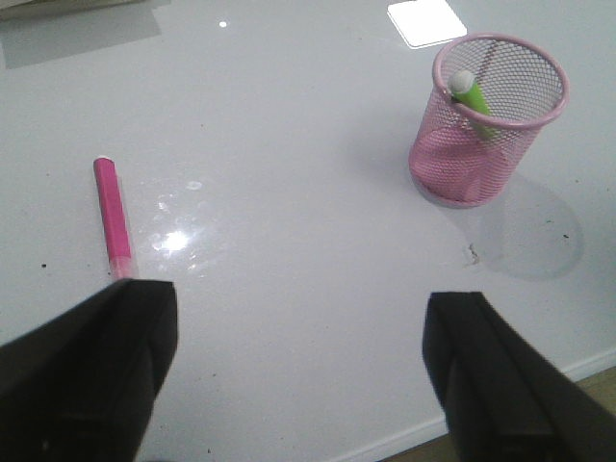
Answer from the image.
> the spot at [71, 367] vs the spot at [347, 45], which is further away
the spot at [347, 45]
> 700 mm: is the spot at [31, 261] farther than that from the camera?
no
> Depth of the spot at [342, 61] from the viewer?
469 mm
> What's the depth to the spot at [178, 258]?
349 mm
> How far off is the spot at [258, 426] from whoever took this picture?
291 mm
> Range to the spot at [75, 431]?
72 mm
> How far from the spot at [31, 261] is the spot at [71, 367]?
312 mm
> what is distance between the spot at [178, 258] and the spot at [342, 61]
254 mm
